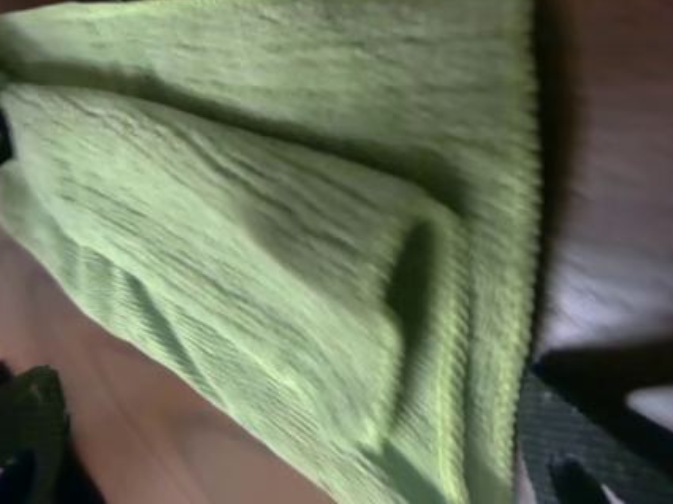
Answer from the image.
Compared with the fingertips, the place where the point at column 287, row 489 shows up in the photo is lower.
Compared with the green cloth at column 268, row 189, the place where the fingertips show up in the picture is lower.
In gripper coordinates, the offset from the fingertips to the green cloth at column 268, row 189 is 0 centimeters to the left, 3 centimeters up and 4 centimeters forward.
